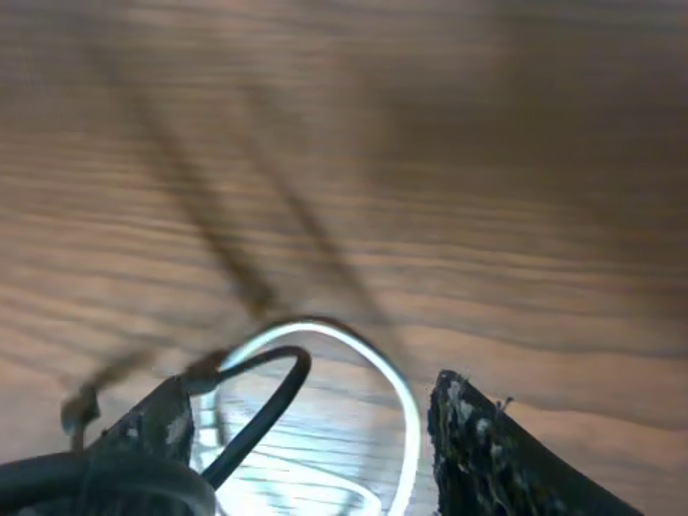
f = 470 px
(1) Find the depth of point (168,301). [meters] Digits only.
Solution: 0.221
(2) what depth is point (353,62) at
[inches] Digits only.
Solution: 8.9
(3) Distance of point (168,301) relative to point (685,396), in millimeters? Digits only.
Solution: 237
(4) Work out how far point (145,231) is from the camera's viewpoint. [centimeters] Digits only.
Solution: 22.4
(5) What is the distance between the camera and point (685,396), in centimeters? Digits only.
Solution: 21.2
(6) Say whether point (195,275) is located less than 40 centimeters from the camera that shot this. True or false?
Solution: True.
